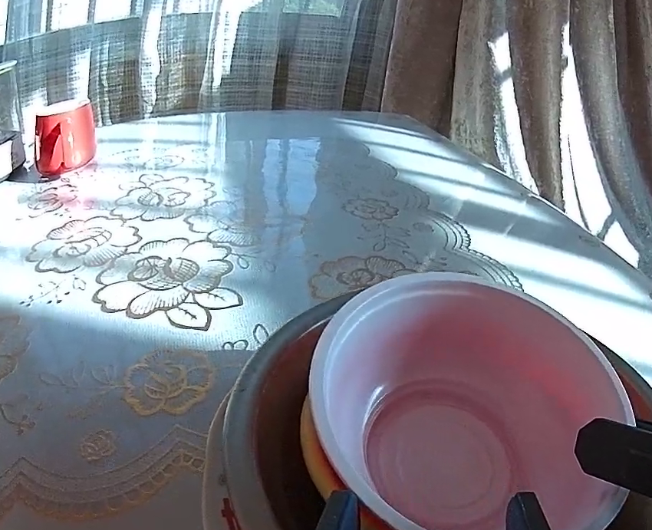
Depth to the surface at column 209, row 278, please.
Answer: Depth: 0.352 m.
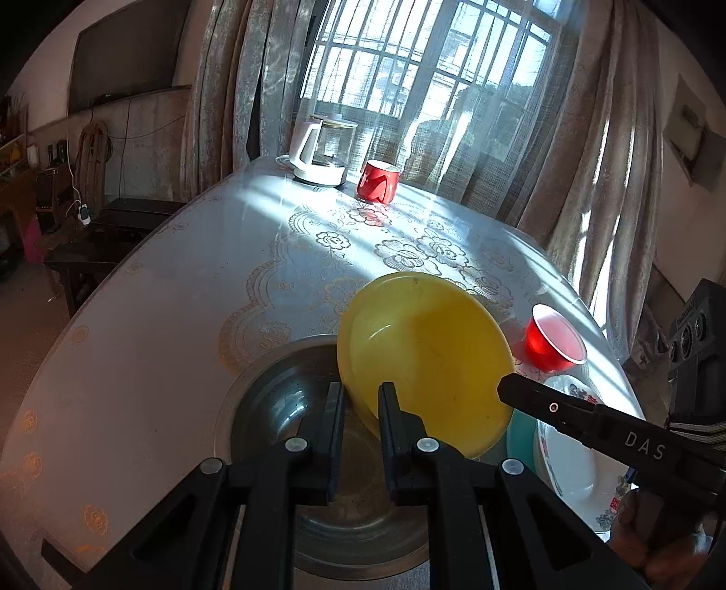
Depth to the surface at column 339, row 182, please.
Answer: Depth: 0.613 m.
